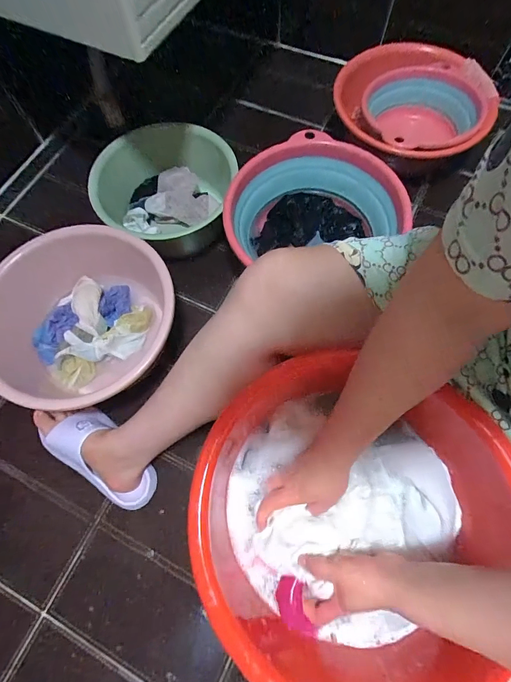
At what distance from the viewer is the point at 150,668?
1.769ft

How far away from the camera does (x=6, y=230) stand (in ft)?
2.743

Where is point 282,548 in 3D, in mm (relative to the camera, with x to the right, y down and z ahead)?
(35, 267, 443)

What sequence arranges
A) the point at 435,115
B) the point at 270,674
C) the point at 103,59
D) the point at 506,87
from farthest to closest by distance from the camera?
the point at 506,87 → the point at 435,115 → the point at 103,59 → the point at 270,674

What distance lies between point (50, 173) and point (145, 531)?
3.031ft

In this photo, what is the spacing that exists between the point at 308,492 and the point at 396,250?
1.055 feet

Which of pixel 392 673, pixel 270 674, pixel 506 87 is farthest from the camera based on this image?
pixel 506 87

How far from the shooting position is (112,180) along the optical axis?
798mm

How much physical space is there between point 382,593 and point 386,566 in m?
0.026

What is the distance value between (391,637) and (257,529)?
19.4 cm

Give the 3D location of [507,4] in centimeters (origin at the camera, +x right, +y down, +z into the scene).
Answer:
(57.3, -76.3, 78.3)

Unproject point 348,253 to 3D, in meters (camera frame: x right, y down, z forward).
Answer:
(0.110, -0.105, 0.410)

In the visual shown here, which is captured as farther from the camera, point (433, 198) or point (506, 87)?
point (506, 87)

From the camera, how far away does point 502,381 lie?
1.276 feet

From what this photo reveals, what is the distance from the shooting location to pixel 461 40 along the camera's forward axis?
0.825 metres

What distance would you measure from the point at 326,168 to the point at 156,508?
2.555ft

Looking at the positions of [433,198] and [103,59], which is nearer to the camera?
[103,59]

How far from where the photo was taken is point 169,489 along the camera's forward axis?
63.4cm

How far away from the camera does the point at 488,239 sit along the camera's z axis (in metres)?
0.220

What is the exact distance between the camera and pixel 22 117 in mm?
822

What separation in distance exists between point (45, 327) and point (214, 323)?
44.3 cm

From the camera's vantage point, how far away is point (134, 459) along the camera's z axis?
0.569m

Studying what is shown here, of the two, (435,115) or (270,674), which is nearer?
(270,674)
